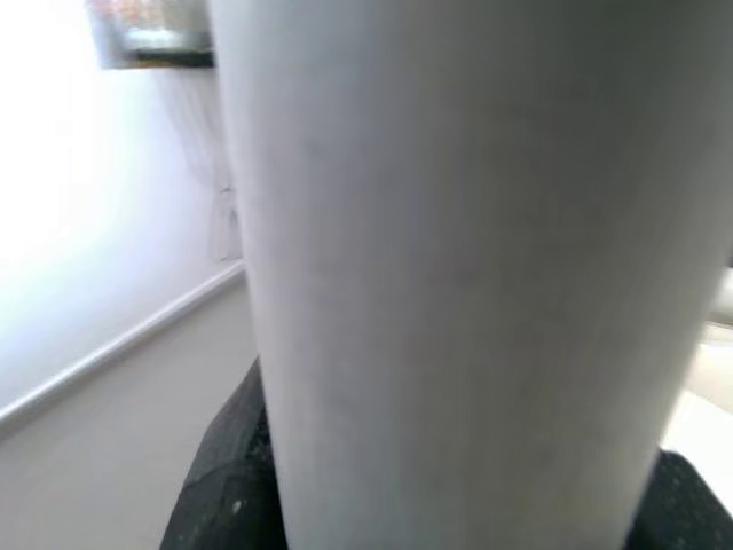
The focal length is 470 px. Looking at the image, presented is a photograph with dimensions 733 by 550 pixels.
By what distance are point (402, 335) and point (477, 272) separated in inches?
0.45

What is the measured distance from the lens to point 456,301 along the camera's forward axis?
0.171ft

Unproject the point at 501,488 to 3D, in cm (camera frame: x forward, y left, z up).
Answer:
(6.3, -1.8, -3.0)

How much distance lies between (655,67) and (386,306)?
36mm

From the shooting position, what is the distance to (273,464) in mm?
66

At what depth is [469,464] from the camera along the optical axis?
0.062 m

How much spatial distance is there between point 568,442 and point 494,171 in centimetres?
3.9

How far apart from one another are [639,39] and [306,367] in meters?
0.051

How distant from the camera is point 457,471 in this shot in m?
0.062

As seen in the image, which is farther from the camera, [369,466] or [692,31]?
[369,466]

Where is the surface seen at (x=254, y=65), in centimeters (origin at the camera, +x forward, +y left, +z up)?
(5.1, 1.2, 2.3)

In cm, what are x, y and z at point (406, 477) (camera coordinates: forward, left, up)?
(6.3, -0.5, -2.8)

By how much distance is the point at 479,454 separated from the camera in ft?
0.199

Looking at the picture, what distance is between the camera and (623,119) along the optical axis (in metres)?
0.045

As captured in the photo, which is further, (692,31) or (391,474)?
(391,474)

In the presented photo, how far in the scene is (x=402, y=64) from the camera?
0.044 meters

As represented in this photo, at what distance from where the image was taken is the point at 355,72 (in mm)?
46

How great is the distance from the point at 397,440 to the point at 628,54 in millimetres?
50

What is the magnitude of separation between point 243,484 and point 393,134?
48 millimetres

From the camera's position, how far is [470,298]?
0.052 m
